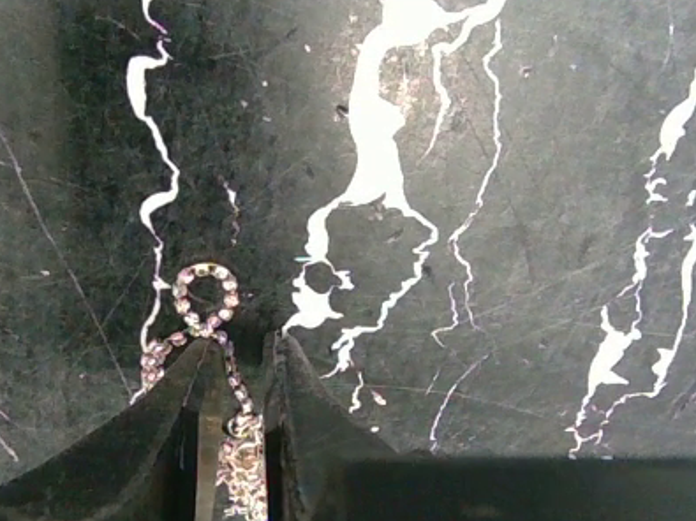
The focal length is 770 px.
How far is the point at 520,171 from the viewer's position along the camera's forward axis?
13.7 cm

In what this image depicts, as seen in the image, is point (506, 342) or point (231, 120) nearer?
point (231, 120)

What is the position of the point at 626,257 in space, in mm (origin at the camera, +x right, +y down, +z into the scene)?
(53, 0, 151)

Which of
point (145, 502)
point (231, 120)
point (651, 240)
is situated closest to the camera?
point (145, 502)

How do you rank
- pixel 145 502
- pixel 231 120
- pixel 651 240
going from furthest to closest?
pixel 651 240 > pixel 231 120 > pixel 145 502

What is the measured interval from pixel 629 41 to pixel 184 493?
9.7cm

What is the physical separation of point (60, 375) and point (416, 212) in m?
0.077

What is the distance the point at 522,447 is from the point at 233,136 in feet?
0.333

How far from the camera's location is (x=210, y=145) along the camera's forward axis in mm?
125

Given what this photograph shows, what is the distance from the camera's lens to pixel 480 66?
0.124 meters

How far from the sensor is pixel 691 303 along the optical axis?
0.161m

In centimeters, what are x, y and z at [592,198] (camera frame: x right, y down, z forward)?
(4.4, -1.1, 14.2)

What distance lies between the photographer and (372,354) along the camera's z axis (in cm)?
15.6

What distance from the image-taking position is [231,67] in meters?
0.118

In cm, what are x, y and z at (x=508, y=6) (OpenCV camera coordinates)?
(2.4, -3.9, 11.9)

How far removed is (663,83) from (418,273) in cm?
5.2

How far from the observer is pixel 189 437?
102mm

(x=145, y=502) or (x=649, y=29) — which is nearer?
(x=145, y=502)

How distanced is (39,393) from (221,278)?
46 millimetres

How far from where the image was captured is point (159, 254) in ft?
0.443

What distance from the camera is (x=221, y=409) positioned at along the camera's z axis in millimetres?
158

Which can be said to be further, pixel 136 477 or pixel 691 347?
pixel 691 347

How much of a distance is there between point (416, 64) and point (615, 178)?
4.4cm
